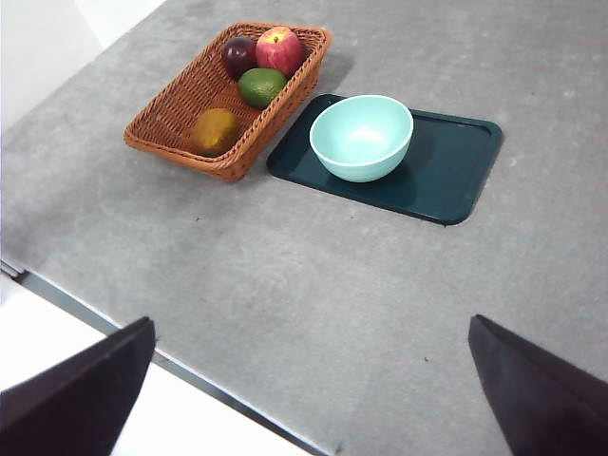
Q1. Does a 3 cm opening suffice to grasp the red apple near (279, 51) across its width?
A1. Nope

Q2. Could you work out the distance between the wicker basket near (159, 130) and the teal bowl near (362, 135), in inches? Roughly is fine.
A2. I get 12 in.

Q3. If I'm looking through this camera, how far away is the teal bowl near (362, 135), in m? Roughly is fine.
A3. It's roughly 0.54 m from the lens.

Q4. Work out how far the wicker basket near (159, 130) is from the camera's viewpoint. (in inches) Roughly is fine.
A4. 24 in.

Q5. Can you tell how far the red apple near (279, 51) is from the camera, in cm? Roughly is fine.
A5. It's 60 cm away.

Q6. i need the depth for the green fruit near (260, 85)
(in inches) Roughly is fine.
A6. 23 in or so.

